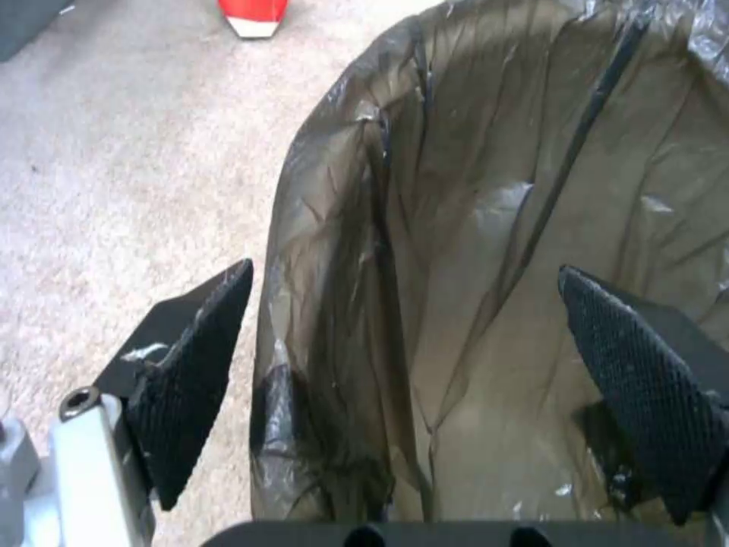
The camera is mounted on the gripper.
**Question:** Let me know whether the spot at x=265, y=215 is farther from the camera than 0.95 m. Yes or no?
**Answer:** no

